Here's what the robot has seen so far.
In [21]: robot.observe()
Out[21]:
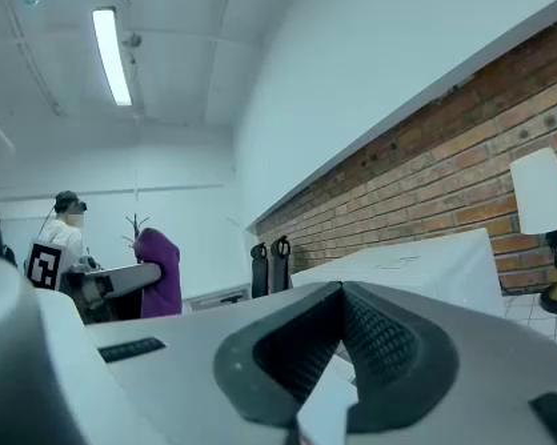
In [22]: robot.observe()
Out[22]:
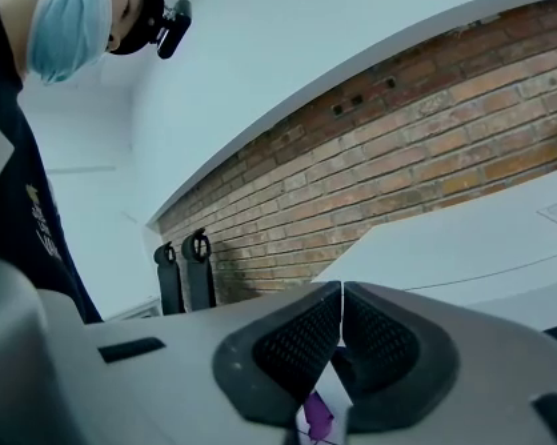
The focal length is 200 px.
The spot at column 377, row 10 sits 29 centimeters from the camera.
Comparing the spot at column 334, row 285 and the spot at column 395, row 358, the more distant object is the spot at column 334, row 285.
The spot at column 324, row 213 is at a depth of 72 centimeters.
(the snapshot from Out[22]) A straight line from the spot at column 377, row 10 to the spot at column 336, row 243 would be 74 centimeters long.
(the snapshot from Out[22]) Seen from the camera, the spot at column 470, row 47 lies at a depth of 24 centimeters.
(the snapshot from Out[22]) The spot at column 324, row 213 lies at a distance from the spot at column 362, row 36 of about 57 centimeters.
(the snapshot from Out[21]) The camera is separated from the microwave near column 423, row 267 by 26 centimeters.
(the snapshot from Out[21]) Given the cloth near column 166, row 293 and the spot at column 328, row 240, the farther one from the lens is the spot at column 328, row 240.
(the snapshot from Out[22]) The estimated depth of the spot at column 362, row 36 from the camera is 34 centimeters.
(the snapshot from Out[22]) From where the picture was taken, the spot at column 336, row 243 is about 71 centimeters away.
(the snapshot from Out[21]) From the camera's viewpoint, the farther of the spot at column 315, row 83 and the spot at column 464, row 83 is the spot at column 315, row 83.
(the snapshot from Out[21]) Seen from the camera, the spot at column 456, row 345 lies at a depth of 4 centimeters.
